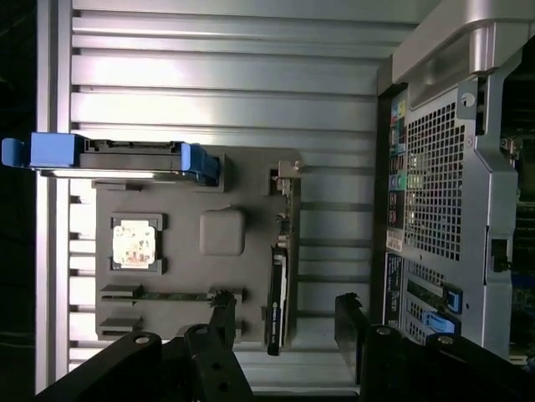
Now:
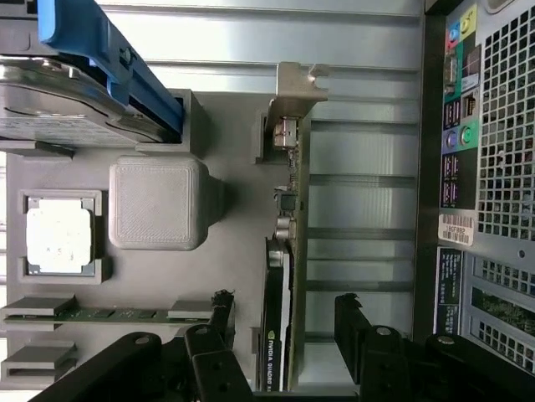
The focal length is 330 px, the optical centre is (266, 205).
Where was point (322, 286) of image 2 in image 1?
[308, 278]
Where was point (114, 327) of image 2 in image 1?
[170, 305]
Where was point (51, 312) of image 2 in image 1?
[130, 294]
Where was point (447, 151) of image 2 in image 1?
[391, 189]
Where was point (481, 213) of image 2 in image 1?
[405, 232]
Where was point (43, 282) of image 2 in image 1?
[122, 274]
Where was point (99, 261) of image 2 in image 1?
[160, 261]
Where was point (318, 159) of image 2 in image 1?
[307, 192]
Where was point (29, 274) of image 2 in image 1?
[113, 269]
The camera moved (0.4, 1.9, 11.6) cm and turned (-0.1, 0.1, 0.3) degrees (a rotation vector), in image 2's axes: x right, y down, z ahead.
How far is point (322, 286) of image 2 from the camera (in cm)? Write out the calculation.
Same point in image 1: (308, 278)
Lens distortion: small
Without the rotation = (308, 278) rotated by (0.1, -0.1, -0.3) degrees = (308, 277)
Disparity in x = 308 - 322 = -14 px
Pixels from centre = 308 - 266 = 42 px
Depth = (focal length · move right - pixels from centre · move ahead) / disparity = (330 · 0.4 - 42 · 11.6) / (-14) = (132 - 487.2) / (-14) = -355.2 / (-14) = 25.4 cm
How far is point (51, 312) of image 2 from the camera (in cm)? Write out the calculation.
Same point in image 1: (130, 294)
Lens distortion: small
Without the rotation = (130, 294) rotated by (0.1, -0.1, -0.3) degrees = (130, 294)
Disparity in x = 130 - 51 = 79 px
Pixels from centre = 130 - 266 = -136 px
Depth = (focal length · move right - pixels from centre · move ahead) / disparity = (330 · 0.4 - (-136) · 11.6) / 79 = (132 - (-1577.6)) / 79 = 1709.6 / 79 = 21.6 cm
